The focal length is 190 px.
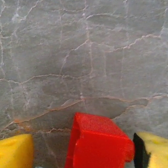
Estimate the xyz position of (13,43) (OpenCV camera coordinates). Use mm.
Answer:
(-37, -21, 96)

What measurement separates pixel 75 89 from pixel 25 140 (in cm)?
3.5

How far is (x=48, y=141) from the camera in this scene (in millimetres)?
102

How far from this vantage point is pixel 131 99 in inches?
4.17

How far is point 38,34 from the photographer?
3.83 inches

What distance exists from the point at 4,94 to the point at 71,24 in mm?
51

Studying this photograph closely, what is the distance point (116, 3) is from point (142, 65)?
37 mm

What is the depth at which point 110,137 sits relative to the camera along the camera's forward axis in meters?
0.072

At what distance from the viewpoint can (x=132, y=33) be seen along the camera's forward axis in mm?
103

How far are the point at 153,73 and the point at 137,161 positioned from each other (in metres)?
0.047

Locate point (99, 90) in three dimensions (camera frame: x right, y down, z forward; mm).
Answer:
(8, 3, 103)

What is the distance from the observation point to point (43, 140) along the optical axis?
0.333ft

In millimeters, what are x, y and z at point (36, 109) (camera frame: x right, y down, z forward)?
(-25, 13, 100)

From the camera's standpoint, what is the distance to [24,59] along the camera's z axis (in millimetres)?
97

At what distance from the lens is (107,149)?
7.2cm

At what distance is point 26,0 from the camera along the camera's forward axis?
0.095 metres

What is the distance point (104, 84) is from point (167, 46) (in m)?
0.042
